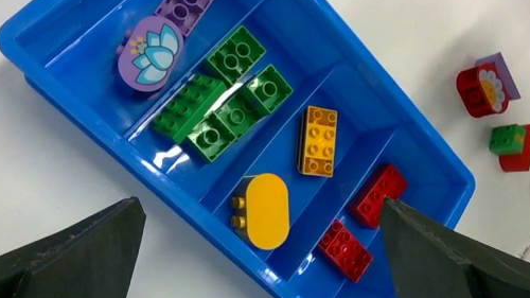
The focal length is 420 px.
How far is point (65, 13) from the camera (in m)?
0.272
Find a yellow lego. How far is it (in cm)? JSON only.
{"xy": [315, 147], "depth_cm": 38.7}
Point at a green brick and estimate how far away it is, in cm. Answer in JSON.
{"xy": [181, 114], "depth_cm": 32.9}
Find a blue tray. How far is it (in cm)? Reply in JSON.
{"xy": [64, 38], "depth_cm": 30.8}
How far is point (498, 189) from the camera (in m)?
0.521
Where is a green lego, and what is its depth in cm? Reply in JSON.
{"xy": [506, 140], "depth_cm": 50.2}
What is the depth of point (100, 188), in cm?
32.8
